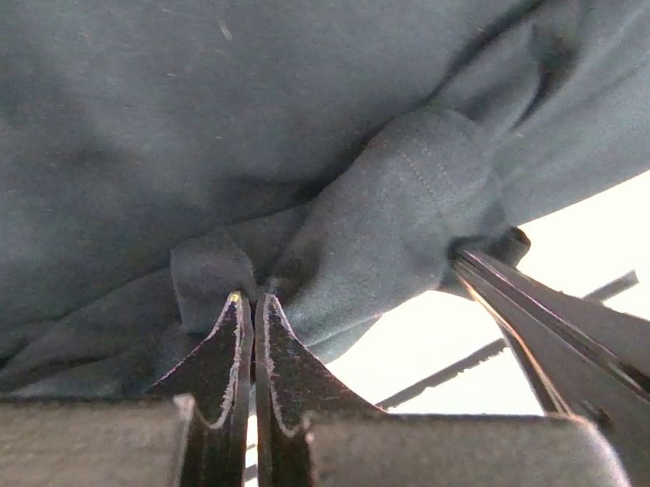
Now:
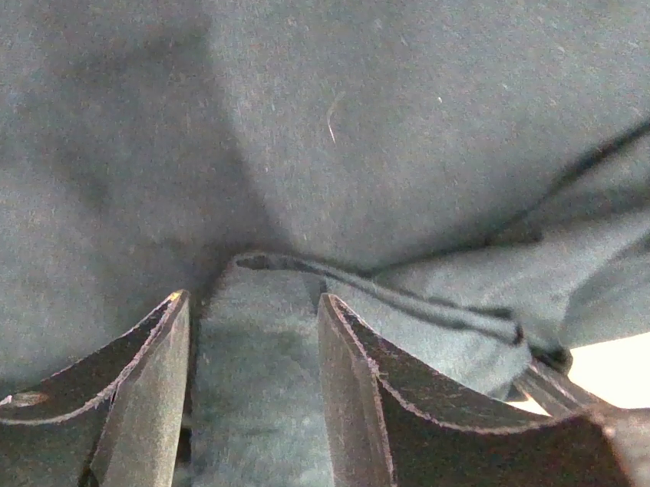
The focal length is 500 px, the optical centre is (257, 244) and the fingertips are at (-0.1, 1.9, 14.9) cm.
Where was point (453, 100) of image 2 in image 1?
out of view
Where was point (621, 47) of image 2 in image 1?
out of view
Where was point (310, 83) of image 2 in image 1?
out of view
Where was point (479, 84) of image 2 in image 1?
out of view
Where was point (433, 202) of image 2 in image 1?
[338, 96]
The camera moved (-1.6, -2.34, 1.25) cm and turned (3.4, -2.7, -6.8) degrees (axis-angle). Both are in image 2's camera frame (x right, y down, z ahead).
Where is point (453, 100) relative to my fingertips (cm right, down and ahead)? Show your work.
Same point in image 1: out of view, so can't triangulate
Depth ≈ 14.1 cm
Right of the camera = (x − centre x) × depth ÷ focal length = (453 − 257) × 14.1 ÷ 500 = 5.5 cm
Down from the camera = (y − centre y) × depth ÷ focal length = (100 − 244) × 14.1 ÷ 500 = -4.1 cm
Offset = (right, down, depth) − fingertips = (5.5, -4.1, 14.1) − (-0.1, 1.9, 14.9) = (5.6, -6.0, -0.8) cm
If I closed now, would that point be between the fingertips? no
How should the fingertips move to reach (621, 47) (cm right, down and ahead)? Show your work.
Same point in image 1: out of view, so can't triangulate
Depth ≈ 14.1 cm
Right of the camera = (x − centre x) × depth ÷ focal length = (621 − 257) × 14.1 ÷ 500 = 10.3 cm
Down from the camera = (y − centre y) × depth ÷ focal length = (47 − 244) × 14.1 ÷ 500 = -5.6 cm
Offset = (right, down, depth) − fingertips = (10.3, -5.6, 14.1) − (-0.1, 1.9, 14.9) = (10.4, -7.5, -0.8) cm
If I closed now, would that point be between the fingertips? no
